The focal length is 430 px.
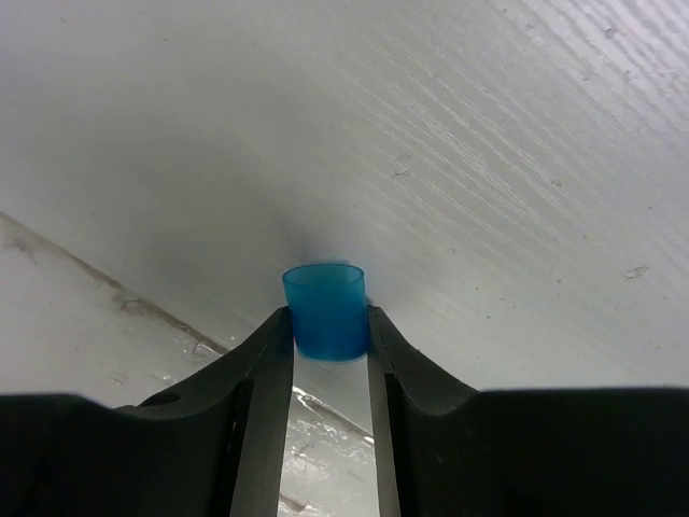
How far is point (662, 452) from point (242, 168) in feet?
0.413

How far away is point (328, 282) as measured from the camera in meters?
0.143

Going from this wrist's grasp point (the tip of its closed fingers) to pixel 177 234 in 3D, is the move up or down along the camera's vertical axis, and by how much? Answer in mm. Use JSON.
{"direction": "up", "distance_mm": 29}

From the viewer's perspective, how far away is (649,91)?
0.382 feet

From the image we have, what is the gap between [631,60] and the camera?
114 millimetres

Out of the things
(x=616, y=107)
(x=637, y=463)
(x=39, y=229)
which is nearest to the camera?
(x=637, y=463)

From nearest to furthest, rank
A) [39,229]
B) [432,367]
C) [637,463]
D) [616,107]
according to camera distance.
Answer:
[637,463], [432,367], [616,107], [39,229]

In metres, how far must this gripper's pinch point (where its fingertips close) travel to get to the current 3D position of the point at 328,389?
0.038

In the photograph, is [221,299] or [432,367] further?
[221,299]

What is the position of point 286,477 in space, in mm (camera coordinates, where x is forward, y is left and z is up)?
(191, 27, -97)

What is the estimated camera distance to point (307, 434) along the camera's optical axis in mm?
179

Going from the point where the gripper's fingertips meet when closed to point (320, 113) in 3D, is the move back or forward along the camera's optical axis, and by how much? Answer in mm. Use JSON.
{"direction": "back", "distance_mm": 23}

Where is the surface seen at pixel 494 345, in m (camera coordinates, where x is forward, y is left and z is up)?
(0.155, -0.054, -0.031)

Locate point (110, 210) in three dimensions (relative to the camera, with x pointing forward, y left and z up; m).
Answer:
(0.144, 0.081, 0.017)

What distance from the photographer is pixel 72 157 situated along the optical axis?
0.138 m

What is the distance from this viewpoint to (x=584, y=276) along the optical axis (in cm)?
14.1

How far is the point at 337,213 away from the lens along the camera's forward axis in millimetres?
139

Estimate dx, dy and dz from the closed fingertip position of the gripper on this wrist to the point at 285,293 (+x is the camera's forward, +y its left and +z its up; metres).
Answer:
(-0.003, 0.016, 0.008)

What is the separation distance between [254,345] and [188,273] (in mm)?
59

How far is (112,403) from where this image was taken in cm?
18.1

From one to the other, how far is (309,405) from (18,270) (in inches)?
4.79

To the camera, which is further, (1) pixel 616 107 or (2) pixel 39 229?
(2) pixel 39 229

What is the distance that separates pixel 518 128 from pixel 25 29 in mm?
146

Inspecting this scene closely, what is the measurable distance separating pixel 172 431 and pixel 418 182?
10.6 centimetres

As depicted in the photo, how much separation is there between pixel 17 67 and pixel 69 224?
0.050m

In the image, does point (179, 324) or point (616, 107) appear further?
point (179, 324)

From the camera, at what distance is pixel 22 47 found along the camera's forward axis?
12.5cm
